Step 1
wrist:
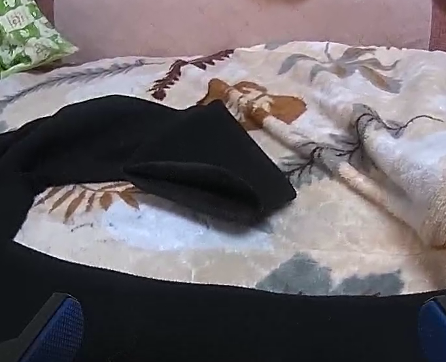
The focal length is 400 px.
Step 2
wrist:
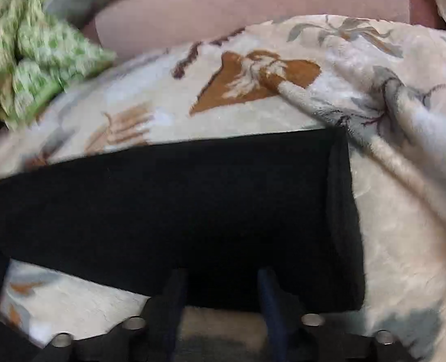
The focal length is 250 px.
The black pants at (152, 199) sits 16.1 cm from the camera.
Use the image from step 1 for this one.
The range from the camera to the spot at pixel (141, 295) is 21.2 cm.
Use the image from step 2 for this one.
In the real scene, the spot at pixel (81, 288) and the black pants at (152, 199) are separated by 8.2 cm, point to point.
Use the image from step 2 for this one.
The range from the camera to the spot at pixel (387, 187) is 12.8 cm.
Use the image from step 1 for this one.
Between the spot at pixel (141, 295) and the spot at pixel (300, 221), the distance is 12.2 cm.
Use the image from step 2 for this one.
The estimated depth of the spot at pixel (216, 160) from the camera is 16.7 cm.
